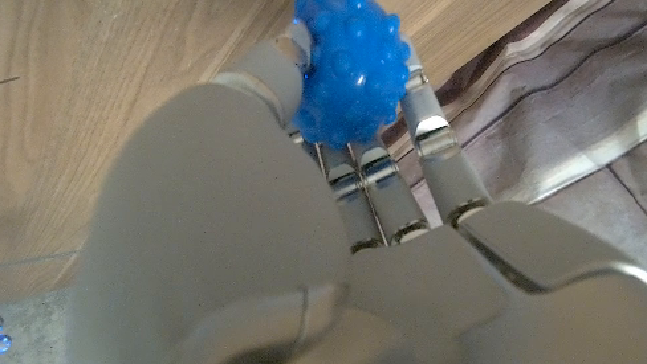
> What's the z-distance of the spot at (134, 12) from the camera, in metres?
Approximately 0.20 m.
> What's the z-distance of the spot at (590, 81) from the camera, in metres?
Approximately 0.36 m.
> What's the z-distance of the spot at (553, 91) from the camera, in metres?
Approximately 0.39 m.
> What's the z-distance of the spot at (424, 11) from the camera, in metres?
Approximately 0.29 m.
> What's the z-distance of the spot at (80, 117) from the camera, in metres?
Approximately 0.26 m.
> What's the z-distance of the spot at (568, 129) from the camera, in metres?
Approximately 0.36 m.
